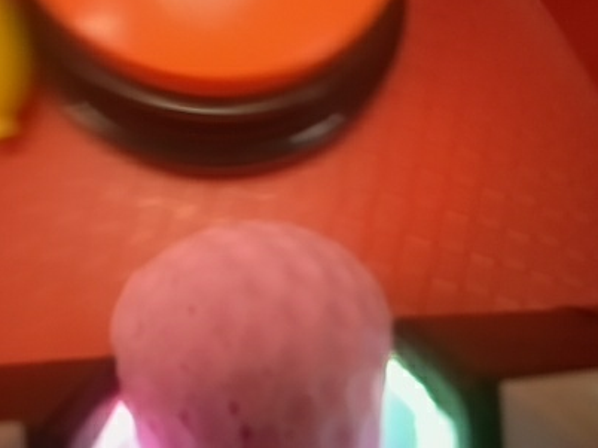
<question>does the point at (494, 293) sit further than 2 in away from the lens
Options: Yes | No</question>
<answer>Yes</answer>
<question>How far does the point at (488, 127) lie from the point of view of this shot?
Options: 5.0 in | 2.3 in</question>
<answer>5.0 in</answer>
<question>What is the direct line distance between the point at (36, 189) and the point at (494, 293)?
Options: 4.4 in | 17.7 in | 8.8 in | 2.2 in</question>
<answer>4.4 in</answer>
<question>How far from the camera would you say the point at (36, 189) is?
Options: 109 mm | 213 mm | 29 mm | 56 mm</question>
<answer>109 mm</answer>
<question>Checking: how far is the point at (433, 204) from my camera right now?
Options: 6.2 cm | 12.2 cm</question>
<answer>12.2 cm</answer>
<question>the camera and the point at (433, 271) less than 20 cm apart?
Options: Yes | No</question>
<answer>Yes</answer>
